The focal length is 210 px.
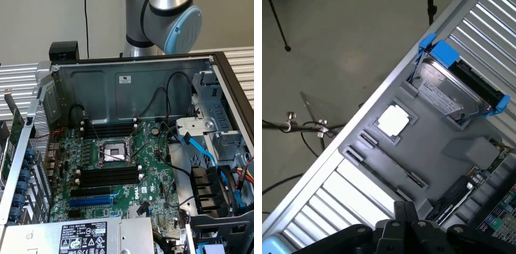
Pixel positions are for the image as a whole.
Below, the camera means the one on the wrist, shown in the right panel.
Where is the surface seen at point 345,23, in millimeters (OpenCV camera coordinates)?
(-272, -648, 1294)

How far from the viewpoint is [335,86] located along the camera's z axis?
1.258 meters

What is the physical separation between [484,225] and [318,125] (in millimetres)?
702

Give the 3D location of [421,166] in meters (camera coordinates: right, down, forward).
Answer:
(0.058, 0.069, 0.364)

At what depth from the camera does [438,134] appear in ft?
1.207

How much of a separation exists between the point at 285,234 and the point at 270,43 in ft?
4.228

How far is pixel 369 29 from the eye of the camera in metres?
1.287

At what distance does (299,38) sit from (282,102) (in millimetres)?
410

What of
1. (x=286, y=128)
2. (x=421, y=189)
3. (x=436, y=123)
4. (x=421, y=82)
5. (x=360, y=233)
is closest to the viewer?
(x=360, y=233)

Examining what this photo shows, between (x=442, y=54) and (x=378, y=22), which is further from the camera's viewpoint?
(x=378, y=22)

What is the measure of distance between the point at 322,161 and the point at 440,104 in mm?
227

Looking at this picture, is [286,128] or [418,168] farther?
[286,128]

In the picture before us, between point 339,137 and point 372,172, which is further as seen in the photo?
point 339,137

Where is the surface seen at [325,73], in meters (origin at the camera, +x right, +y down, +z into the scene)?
(-0.389, -0.324, 1.266)

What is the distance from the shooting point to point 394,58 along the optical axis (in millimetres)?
1268

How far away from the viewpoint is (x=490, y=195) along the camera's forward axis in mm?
365

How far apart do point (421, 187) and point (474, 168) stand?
0.089 meters

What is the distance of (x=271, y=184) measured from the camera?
1.219 metres

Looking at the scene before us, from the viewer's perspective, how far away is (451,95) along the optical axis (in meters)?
0.260

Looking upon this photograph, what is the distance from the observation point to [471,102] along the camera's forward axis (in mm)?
234

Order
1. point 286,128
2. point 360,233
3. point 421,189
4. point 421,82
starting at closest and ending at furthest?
point 360,233, point 421,82, point 421,189, point 286,128

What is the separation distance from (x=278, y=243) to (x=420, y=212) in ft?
0.790

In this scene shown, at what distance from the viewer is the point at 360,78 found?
1261 millimetres
